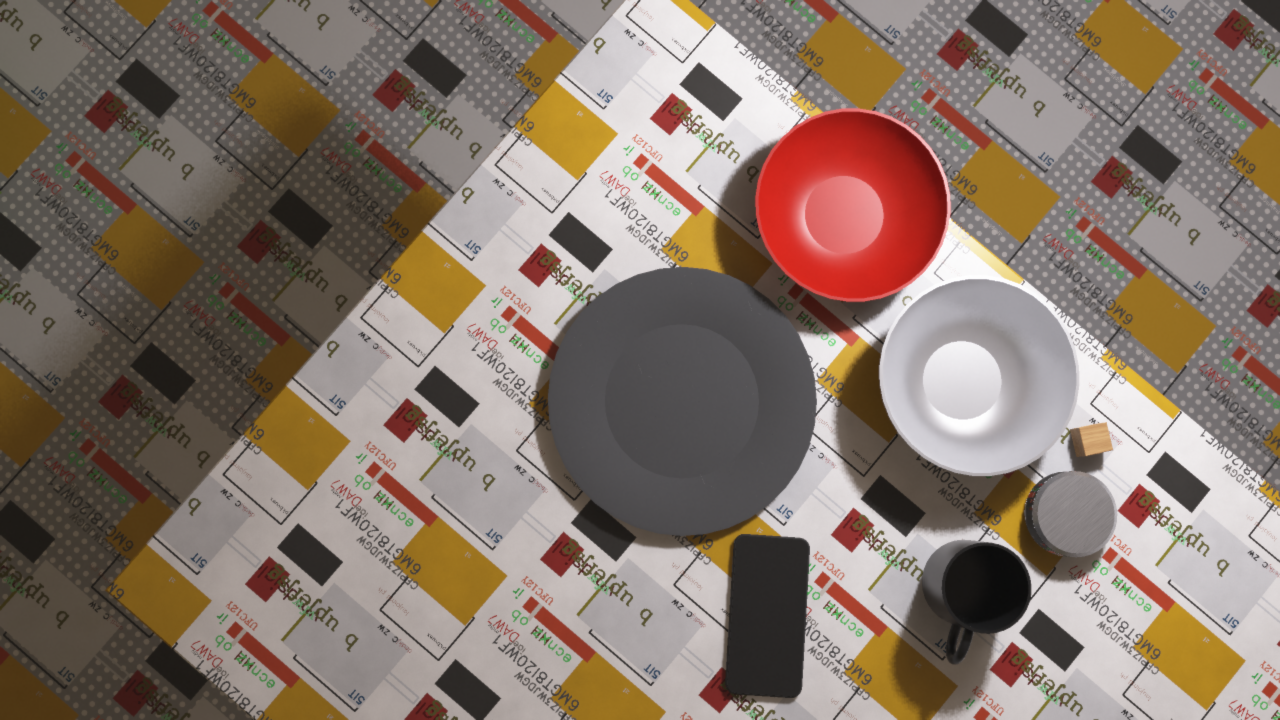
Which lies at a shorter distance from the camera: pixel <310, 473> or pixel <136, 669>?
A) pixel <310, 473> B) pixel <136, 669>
A
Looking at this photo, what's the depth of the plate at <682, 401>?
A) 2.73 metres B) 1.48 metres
B
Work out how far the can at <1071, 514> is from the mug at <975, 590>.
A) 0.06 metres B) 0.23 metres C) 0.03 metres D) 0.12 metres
D
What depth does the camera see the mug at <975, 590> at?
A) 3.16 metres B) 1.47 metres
B
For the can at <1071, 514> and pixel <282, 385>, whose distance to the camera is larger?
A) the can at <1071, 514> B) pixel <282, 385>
B
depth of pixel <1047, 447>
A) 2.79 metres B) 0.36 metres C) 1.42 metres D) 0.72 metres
C
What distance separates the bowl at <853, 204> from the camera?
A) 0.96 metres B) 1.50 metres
B
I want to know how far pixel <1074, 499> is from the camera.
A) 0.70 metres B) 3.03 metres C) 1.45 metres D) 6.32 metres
C
